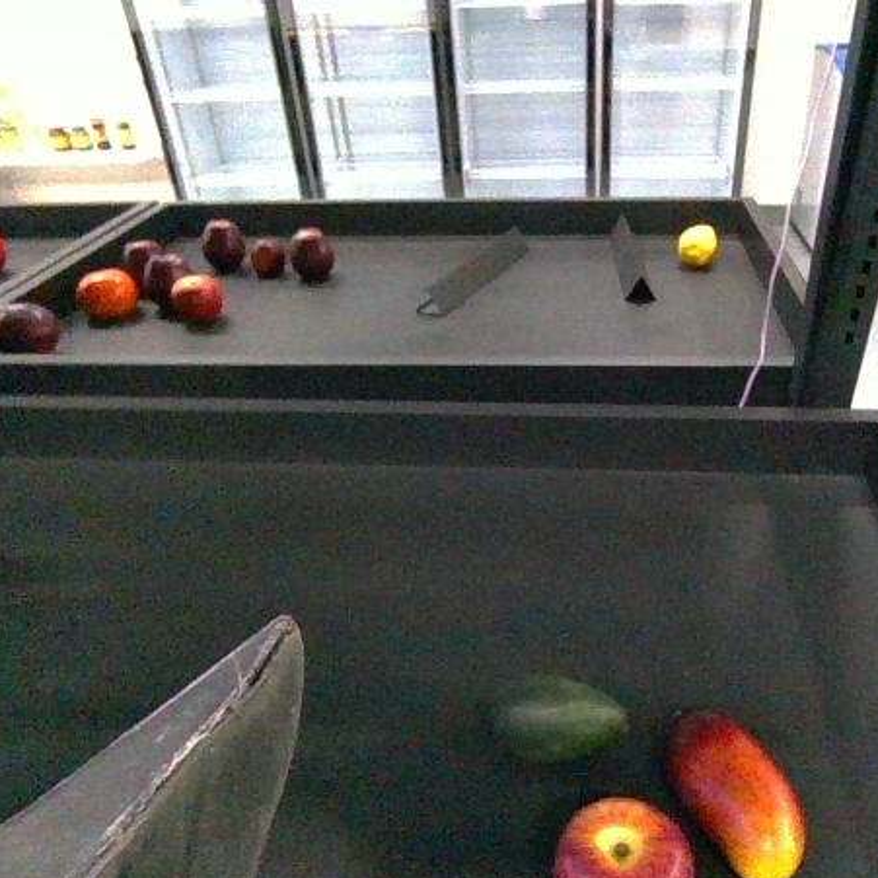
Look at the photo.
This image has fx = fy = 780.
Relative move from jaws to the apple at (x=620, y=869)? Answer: 2.6 centimetres right, 32.8 centimetres down and 18.2 centimetres forward to get there.
